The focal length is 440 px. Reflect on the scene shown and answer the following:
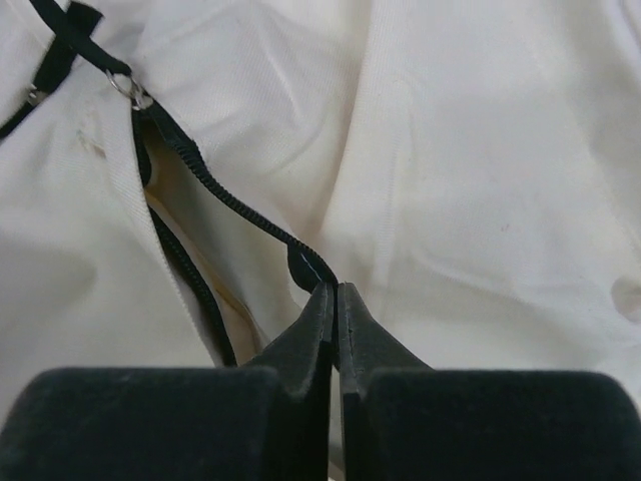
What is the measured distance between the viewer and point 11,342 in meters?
0.181

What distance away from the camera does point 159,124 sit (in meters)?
0.160

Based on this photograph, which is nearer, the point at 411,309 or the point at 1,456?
the point at 1,456

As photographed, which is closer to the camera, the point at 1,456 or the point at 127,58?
the point at 1,456

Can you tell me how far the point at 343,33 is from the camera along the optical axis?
180 mm

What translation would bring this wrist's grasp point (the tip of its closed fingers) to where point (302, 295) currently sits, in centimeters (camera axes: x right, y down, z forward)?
(-1.2, 0.5, 3.0)

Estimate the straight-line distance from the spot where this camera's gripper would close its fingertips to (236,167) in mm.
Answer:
62

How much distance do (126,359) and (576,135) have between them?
0.214m

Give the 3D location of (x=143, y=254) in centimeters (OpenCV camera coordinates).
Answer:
(-7.0, 0.5, 17.6)

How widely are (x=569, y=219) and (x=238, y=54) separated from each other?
0.153 metres

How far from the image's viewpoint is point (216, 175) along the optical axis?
6.57 inches

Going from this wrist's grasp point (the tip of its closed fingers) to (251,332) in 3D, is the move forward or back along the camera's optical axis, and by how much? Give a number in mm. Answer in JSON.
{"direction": "forward", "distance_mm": 40}

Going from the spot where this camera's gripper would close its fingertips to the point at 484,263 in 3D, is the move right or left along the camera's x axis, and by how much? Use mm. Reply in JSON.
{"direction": "right", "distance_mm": 61}

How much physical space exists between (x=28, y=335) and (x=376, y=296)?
144mm

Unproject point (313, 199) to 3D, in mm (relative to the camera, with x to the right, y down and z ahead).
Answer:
(-2, -17, 179)

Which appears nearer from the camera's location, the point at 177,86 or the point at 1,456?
the point at 1,456

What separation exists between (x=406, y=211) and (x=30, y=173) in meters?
0.150

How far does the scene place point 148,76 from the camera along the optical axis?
16.4cm

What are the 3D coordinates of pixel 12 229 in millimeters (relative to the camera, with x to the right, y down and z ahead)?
(-124, -4, 179)

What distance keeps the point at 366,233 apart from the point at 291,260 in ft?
0.104

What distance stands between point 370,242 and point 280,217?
37 millimetres

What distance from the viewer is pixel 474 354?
0.190m

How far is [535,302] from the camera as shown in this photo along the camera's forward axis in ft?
0.583

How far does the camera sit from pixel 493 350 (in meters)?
0.189

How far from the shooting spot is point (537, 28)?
6.99 inches
